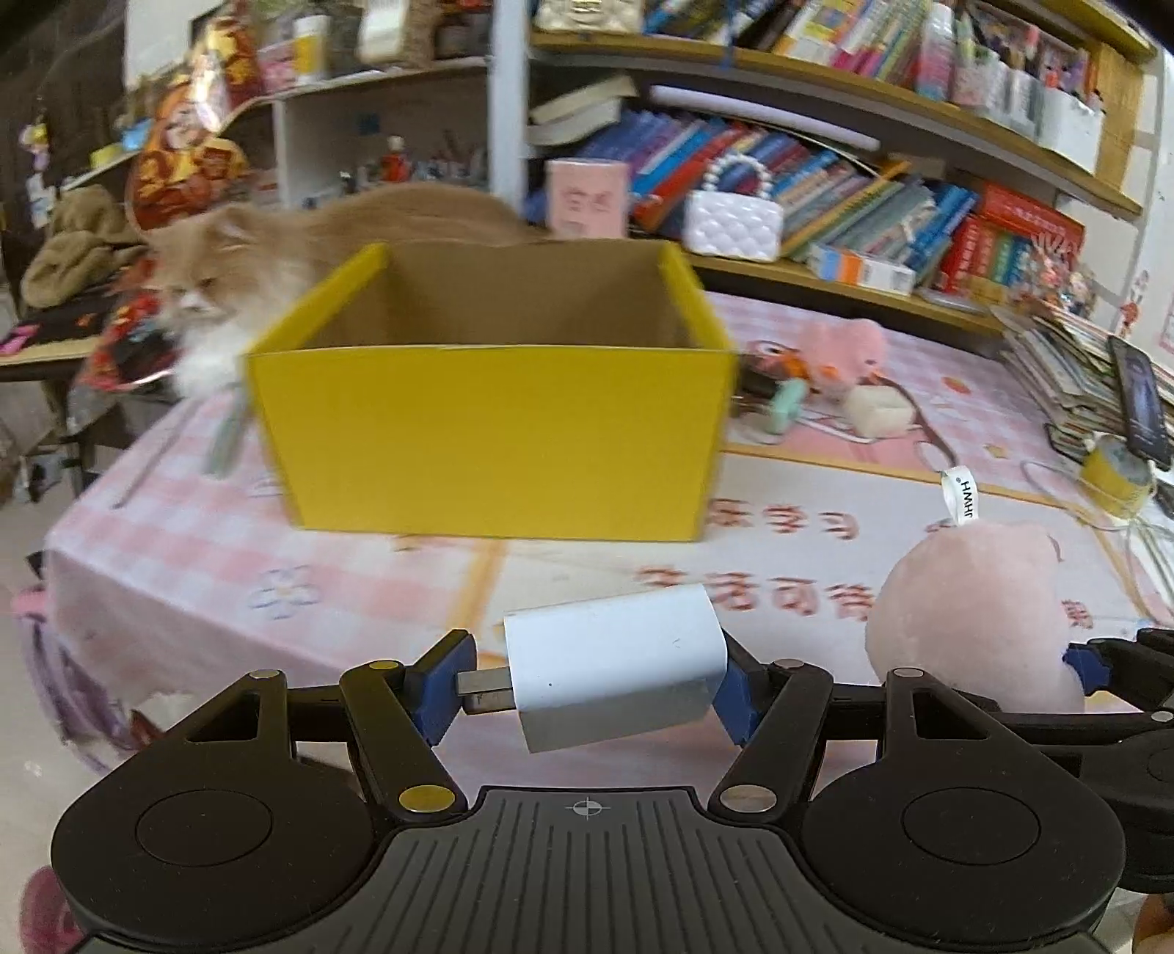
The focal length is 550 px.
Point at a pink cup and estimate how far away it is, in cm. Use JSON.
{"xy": [588, 199], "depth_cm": 51.2}
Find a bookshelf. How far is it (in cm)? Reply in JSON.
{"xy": [918, 213], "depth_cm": 59.5}
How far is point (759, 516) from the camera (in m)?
0.328
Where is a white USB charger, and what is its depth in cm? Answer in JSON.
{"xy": [613, 665], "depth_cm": 11.2}
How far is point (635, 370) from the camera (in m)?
0.233
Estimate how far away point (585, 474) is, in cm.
27.2
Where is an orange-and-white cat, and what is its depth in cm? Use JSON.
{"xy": [243, 272], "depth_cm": 38.6}
